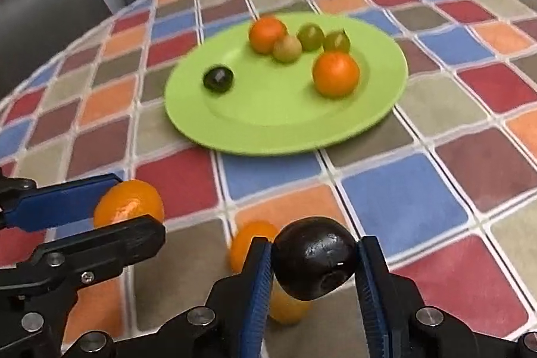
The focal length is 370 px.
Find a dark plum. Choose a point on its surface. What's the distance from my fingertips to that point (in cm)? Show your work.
Where the fingertips would meet: pixel (317, 249), depth ~ 12.9 cm
Dark plum: pixel (315, 258), depth ~ 11.1 cm
Forward = object depth - fingertip depth = 11.1 - 12.9 = -1.8 cm
Right of the fingertips ~ -0.1 cm
Down from the fingertips ~ -0.2 cm
Total distance = sqrt(forward**2 + right**2 + down**2) = sqrt((-1.8)**2 + (-0.1)**2 + (-0.2)**2) = 1.8 cm
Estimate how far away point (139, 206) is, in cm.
13.6
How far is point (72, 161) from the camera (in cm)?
29.3
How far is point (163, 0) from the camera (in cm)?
56.3
